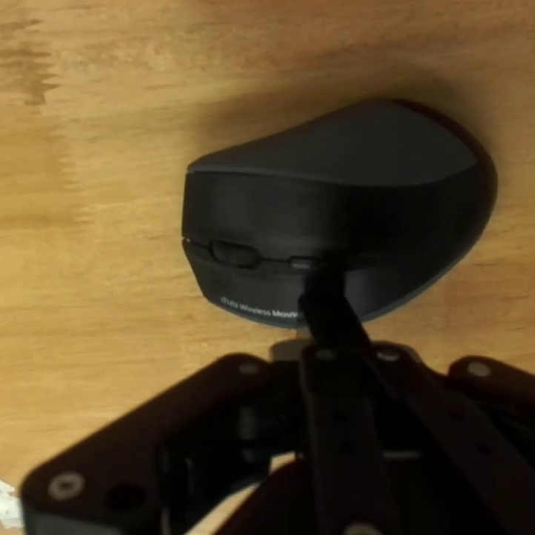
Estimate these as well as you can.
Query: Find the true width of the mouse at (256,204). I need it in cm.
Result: 6.3 centimetres
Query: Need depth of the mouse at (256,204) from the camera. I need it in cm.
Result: 16.0 centimetres
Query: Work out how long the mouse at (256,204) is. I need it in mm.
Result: 98 millimetres
